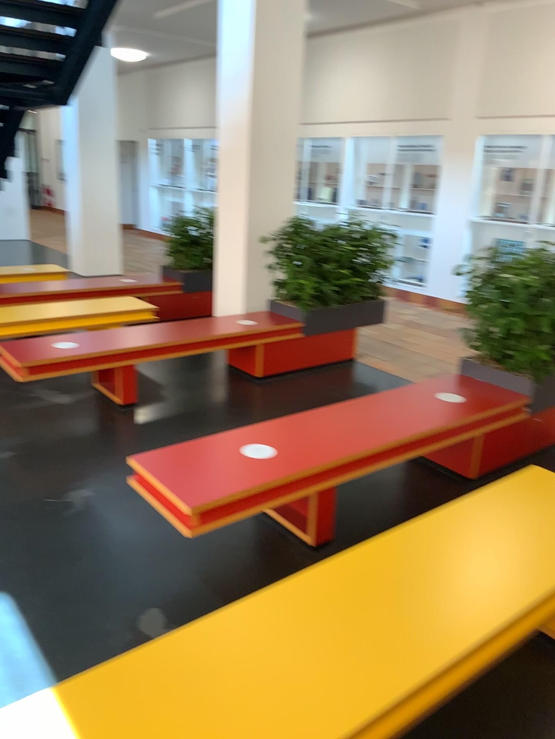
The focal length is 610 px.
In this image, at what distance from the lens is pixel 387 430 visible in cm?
298

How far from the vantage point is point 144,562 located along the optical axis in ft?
8.48

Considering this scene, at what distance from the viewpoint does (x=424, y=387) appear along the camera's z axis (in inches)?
142

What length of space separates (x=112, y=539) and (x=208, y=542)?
0.43 meters

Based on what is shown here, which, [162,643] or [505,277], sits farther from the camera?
[505,277]

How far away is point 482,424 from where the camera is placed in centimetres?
326

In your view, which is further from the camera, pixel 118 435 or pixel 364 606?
pixel 118 435

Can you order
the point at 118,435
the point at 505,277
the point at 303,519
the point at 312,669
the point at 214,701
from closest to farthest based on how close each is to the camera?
the point at 214,701 → the point at 312,669 → the point at 303,519 → the point at 505,277 → the point at 118,435

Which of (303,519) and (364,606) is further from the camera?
(303,519)

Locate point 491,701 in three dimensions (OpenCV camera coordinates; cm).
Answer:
(70, 110, 199)

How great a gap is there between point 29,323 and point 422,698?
414 cm

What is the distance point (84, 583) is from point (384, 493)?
1.55m

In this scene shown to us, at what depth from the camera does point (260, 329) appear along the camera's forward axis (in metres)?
4.82

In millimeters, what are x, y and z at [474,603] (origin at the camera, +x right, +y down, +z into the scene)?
(568, 697, 1768)

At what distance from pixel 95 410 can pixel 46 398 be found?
438 millimetres

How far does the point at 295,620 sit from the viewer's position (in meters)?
1.67

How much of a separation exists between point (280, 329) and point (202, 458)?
2.40 metres

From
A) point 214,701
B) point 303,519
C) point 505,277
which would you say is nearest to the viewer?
point 214,701

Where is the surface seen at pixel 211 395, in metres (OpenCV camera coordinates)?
(-0.47, 0.25, 4.44)

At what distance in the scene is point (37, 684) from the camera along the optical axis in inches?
77.5

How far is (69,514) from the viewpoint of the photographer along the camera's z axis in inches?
115

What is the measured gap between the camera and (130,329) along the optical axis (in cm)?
460

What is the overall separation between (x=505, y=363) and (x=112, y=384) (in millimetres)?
2582
